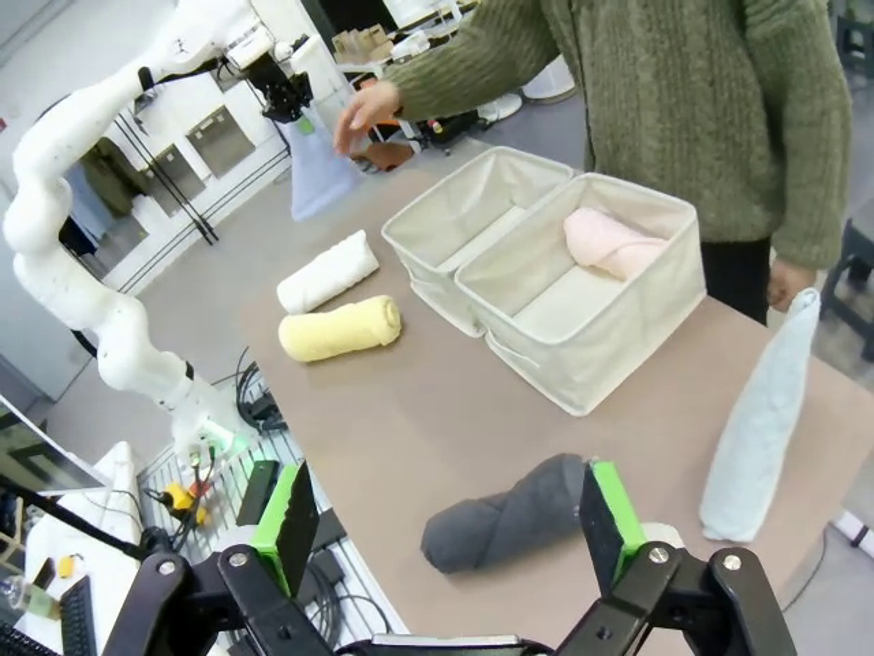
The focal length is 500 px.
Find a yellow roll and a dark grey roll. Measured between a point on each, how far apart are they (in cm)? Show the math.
Yellow roll: pixel (357, 327), depth ≈ 81.1 cm
Dark grey roll: pixel (478, 533), depth ≈ 49.2 cm
Difference in the image plane ≈ 28.4 cm
Depth difference = 81.1 - 49.2 = 31.9 cm
Straight-line distance = √(difference in the image plane² + depth difference²) = √(28.4² + 31.9²) = 42.7 cm
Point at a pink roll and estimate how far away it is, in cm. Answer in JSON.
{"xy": [602, 242], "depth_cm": 68.4}
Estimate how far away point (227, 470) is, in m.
1.012
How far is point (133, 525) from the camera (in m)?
0.942
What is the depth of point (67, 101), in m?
0.577
